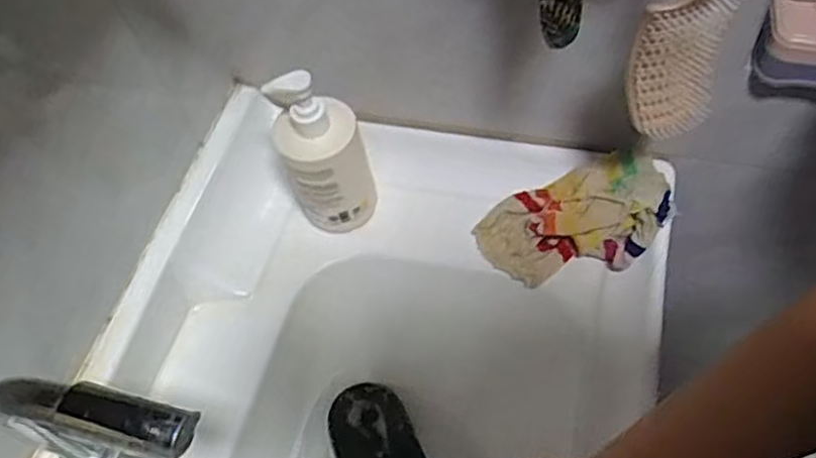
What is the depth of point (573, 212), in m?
0.64
